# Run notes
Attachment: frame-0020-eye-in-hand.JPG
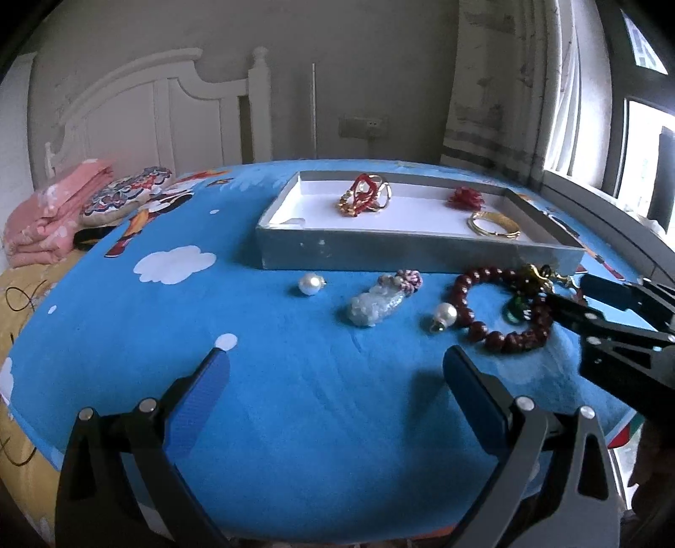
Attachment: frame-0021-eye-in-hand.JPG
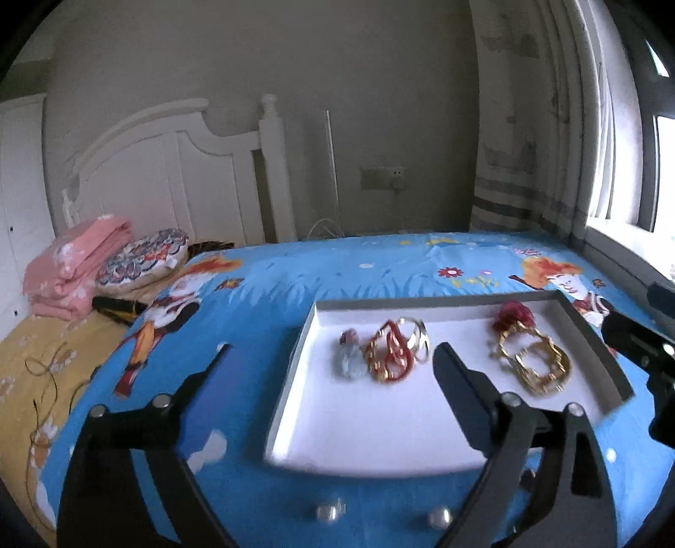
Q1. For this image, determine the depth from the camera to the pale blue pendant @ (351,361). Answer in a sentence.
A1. That's 21.3 centimetres.

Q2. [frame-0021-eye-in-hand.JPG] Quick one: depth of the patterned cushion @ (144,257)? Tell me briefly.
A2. Looks like 61.8 centimetres.

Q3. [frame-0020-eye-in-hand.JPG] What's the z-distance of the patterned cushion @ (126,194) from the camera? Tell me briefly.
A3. About 55.3 centimetres.

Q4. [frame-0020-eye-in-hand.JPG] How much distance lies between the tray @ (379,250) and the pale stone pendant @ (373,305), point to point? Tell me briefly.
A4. Estimated: 4.6 centimetres.

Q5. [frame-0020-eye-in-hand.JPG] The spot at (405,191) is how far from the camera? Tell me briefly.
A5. 31.1 centimetres.

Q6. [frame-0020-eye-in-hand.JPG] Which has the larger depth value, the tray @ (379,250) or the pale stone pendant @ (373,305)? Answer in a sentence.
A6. The tray sits farther back.

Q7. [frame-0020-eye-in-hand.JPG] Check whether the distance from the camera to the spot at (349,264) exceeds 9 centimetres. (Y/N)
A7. Y.

